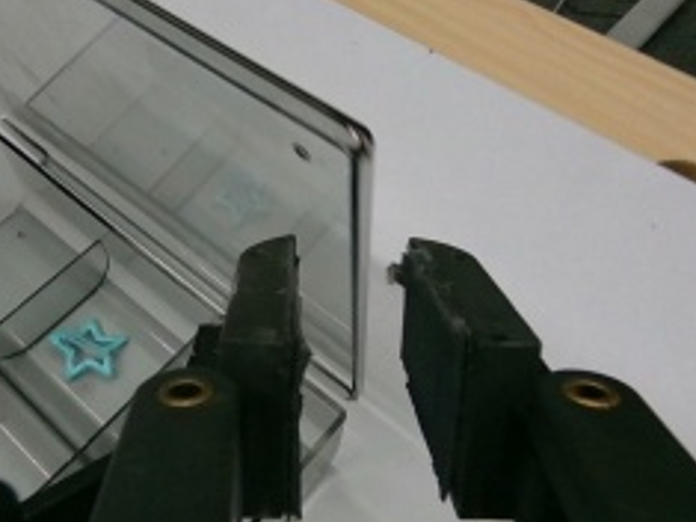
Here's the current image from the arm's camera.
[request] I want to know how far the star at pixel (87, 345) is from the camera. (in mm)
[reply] 244 millimetres.
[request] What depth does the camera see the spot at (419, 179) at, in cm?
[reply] 30.3 centimetres.
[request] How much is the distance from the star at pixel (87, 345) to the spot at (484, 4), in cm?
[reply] 31.5 centimetres.
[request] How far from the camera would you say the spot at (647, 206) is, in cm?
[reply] 30.0 centimetres.
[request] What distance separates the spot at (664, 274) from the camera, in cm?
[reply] 28.1 centimetres.
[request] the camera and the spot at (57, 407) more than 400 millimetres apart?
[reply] No.
